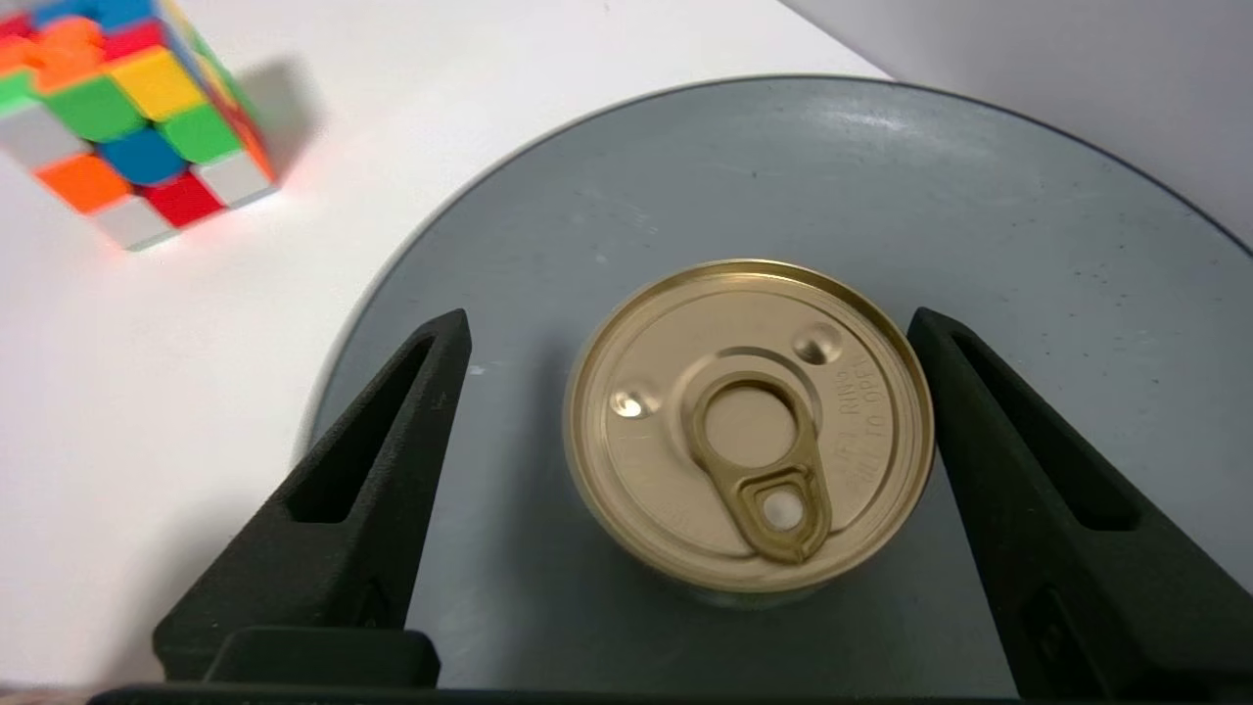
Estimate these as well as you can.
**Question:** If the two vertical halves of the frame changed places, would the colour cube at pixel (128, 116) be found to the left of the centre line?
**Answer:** no

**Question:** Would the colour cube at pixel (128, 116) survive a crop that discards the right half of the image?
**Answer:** yes

